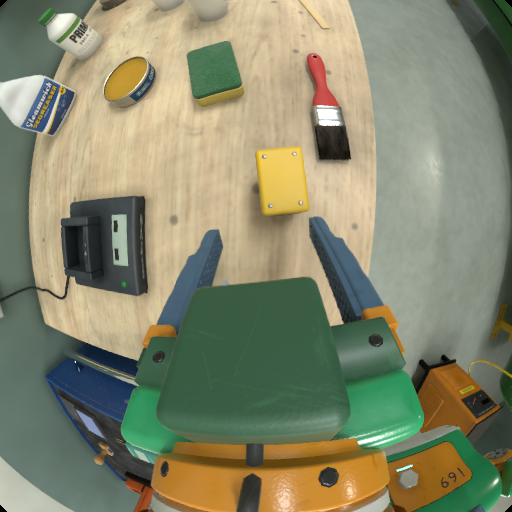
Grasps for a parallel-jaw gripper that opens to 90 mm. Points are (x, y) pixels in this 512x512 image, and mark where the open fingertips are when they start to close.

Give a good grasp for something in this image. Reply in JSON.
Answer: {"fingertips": [[187, 85], [246, 68]]}

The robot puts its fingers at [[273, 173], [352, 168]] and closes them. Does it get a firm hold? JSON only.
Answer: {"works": false, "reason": "finger_hits_object"}

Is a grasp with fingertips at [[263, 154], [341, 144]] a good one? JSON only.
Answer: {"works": false, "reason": "finger_hits_object"}

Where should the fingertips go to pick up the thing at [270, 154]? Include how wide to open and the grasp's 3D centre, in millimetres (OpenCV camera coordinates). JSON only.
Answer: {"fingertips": [[248, 189], [312, 182]], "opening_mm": 64, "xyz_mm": [24, -70, 204]}

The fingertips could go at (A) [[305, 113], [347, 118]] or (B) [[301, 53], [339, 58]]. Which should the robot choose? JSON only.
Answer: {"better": "A", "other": "off_balance"}

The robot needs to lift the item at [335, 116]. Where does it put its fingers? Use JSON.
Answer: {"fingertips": [[302, 101], [343, 102]]}

